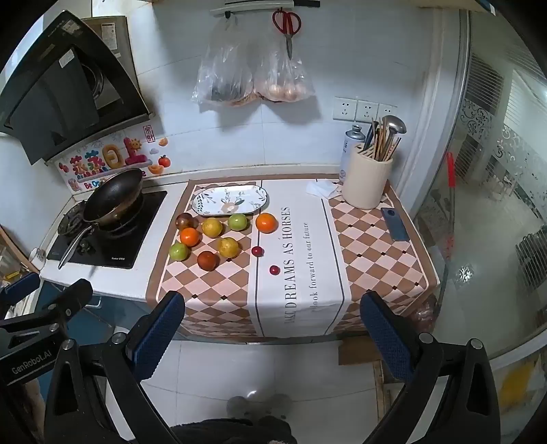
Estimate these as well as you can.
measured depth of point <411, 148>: 660 millimeters
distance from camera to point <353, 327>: 661 millimeters
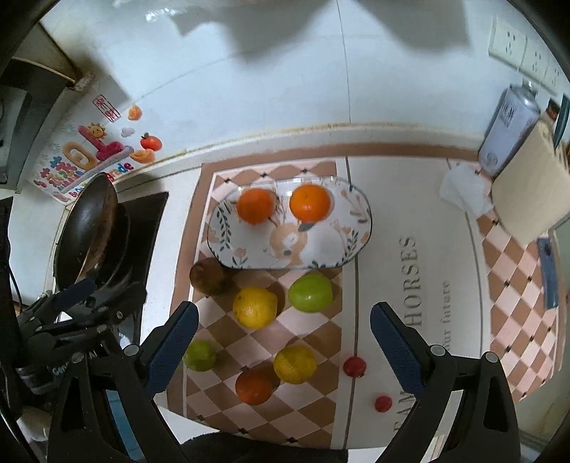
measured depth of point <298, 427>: 249 millimeters
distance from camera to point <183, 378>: 317 millimeters
